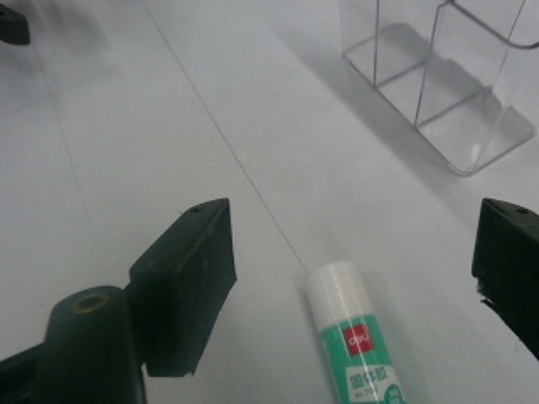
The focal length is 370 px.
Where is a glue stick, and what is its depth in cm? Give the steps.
Position in the image: (364, 379)
Endpoints: (323, 349), (379, 329)
Size in the image = sqrt((379 - 323)^2 + (349 - 329)^2) = 59 px
True size ≈ 2.4 cm
Distance = focal length * true size / size in the image = 370 * 2.4 / 59 = 15.1 cm
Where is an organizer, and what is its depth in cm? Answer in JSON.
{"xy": [472, 63], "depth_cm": 15.1}
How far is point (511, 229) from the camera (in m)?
0.08
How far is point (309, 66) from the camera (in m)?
0.26
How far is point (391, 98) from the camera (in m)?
0.23
